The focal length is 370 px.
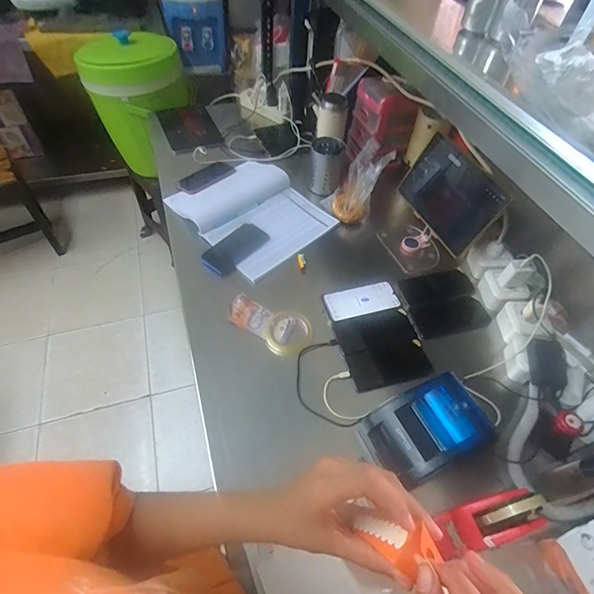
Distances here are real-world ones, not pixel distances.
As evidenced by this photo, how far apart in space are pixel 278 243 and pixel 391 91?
50.5 cm

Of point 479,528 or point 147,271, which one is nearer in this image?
point 479,528

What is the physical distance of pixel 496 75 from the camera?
0.777m

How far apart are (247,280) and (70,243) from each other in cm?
129.8

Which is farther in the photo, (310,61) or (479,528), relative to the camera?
(310,61)

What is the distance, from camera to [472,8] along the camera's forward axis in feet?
2.412

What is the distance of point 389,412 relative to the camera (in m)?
0.606

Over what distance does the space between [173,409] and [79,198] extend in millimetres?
1182

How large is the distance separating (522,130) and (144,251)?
1649mm

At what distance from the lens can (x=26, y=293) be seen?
154.5 centimetres

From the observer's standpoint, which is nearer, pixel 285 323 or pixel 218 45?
pixel 285 323

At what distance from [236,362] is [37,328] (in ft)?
3.952

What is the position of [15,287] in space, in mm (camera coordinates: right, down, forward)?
(-1167, -41, 1550)

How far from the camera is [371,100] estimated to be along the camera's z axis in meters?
1.018

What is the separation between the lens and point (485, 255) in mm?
858

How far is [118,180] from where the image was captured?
1893mm

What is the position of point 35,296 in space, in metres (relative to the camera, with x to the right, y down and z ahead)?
(-1.082, -0.003, 1.548)

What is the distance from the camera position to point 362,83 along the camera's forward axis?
1032mm

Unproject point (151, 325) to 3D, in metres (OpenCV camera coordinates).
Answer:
(-0.612, 0.120, 1.574)

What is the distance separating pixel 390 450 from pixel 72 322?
142.7cm

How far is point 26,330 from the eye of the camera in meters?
1.488

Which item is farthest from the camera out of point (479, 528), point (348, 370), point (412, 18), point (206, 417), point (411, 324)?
point (412, 18)

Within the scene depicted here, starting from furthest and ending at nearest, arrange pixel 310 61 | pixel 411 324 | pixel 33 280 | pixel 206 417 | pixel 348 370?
pixel 33 280 → pixel 310 61 → pixel 411 324 → pixel 348 370 → pixel 206 417
